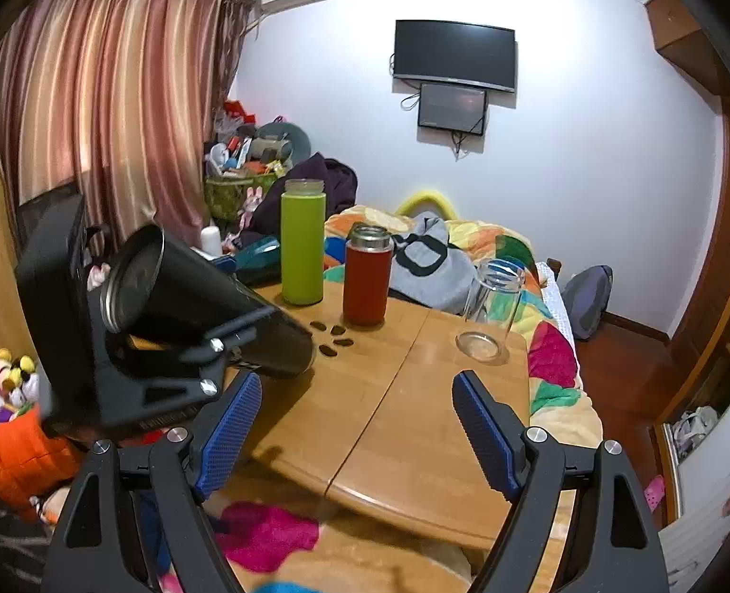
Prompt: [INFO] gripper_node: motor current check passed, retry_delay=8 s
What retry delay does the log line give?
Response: 8 s

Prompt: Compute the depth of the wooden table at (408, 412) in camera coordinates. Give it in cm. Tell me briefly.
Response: The camera is 26.8 centimetres from the wooden table at (408, 412).

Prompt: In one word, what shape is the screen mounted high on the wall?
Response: Rectangular

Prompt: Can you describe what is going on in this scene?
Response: A black gripper on the left is holding a dark cup at a tilt over a small wooden table, where a few dark oval pieces lie. Other drink containers stand on the table, and two blue-padded gripper fingers reach in from the bottom. Behind is a lived-in bedroom with a colourful quilt, curtains and a pale wall.

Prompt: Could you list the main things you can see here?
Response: There is a wooden table with a green bottle, a red flask, a clear glass and a tilted black cup, with a bed, striped curtains and a wall-mounted screen behind.

